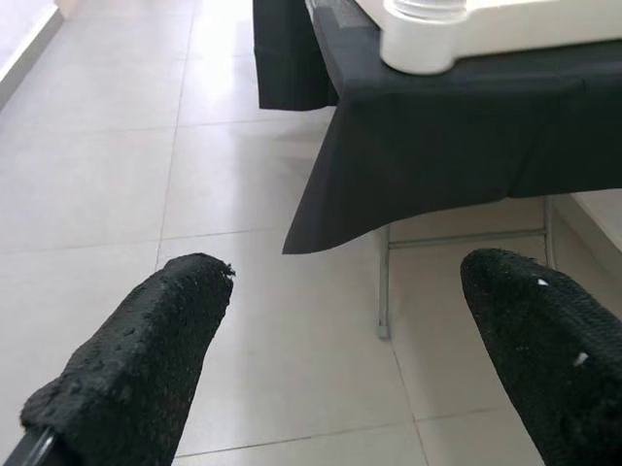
Prompt: From where this photo was taken, how far away is the surface at [370, 360]?
1: 34.3 in
2: 20.8 in
3: 12.6 in
Response: 1: 34.3 in

Prompt: Any idea how far the surface at [370, 360] is from the surface at [420, 28]?
1: 19.7 in
2: 13.7 in
3: 28.3 in
Response: 3: 28.3 in

Prompt: Ranking the surface at [127, 218] and the surface at [420, 28] by distance from the camera, which comes out farther?
1: the surface at [127, 218]
2: the surface at [420, 28]
Response: 1: the surface at [127, 218]

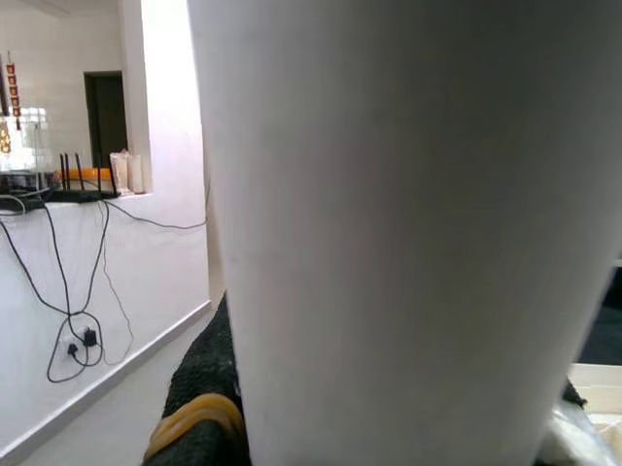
Prompt: From where this photo was taken, how far away is the surface at [597, 20]?
1: 1.9 in
2: 3.8 in
3: 7.6 in
4: 15.3 in
Response: 1: 1.9 in

Prompt: Any idea how far the surface at [353, 254] is from the surface at [342, 111]? (in inches)
Response: 0.8 in

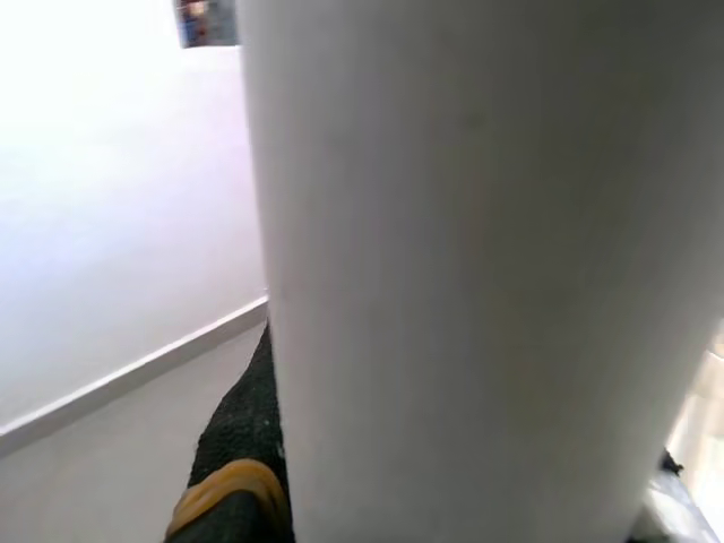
Prompt: From where this photo was taken, how far away is the surface at [622, 179]?
1: 1.0 in
2: 2.0 in
Response: 2: 2.0 in

Prompt: Any idea how far the surface at [379, 264] is from the surface at [622, 179]?
1: 4.2 in
2: 1.1 in
3: 2.2 in
Response: 2: 1.1 in

